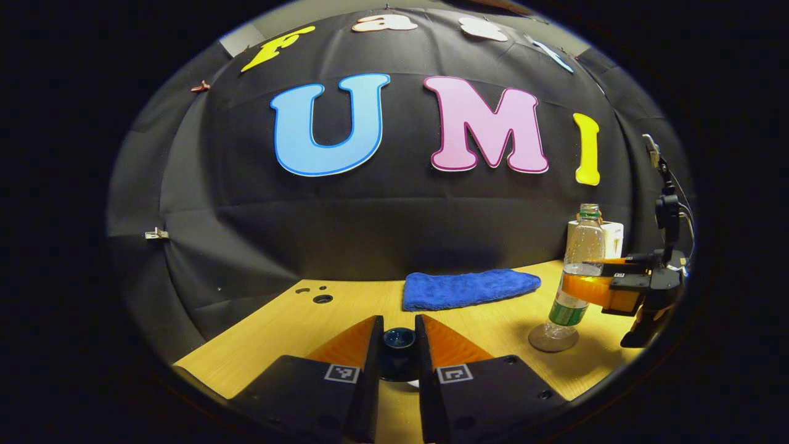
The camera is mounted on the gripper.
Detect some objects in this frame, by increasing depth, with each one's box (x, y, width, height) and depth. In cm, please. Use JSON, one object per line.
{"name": "pink letter M", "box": [424, 76, 124, 97], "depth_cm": 37.7}
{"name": "blue letter U", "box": [271, 73, 119, 103], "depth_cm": 40.5}
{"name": "blue cloth", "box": [403, 269, 138, 42], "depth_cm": 45.0}

